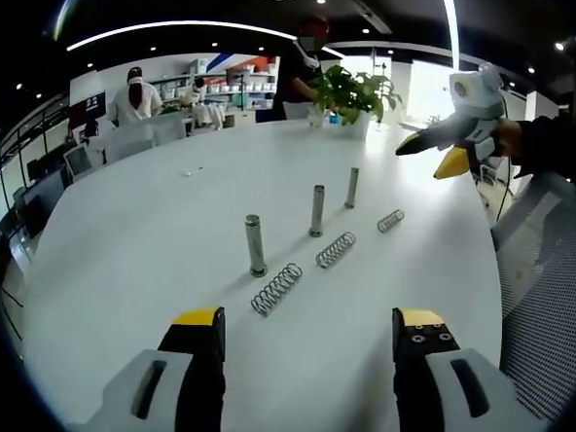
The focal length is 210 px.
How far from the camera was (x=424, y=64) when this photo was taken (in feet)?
8.776

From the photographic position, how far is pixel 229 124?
2501mm

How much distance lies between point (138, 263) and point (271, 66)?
5227 mm

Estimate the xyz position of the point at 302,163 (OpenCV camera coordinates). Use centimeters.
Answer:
(3.2, -12.1, 46.5)

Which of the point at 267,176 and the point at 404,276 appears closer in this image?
the point at 404,276

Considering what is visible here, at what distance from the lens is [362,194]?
331 millimetres

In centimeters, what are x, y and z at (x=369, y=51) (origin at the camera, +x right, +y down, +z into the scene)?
(176.3, -378.6, 327.6)

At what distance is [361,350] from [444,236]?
0.208 m

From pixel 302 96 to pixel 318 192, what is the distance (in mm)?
1326

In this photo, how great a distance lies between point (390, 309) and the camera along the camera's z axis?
0.469 ft

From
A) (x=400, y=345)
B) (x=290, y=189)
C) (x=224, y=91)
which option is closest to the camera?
(x=400, y=345)

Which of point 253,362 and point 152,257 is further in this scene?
point 152,257

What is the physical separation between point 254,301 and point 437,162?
0.784 meters

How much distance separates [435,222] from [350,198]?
0.467ft

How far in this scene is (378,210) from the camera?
0.283 metres

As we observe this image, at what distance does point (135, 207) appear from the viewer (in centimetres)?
29.1

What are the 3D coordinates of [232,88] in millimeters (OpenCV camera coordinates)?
(-1167, -2575, 3459)

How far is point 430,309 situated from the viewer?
13.5 centimetres

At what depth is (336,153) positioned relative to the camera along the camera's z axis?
1.831ft

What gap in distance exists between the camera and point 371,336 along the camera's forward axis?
0.125m

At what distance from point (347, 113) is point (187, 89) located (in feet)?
12.153

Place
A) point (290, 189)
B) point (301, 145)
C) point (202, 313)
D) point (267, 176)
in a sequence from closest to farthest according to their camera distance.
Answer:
point (202, 313), point (290, 189), point (267, 176), point (301, 145)

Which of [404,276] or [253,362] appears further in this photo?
[404,276]
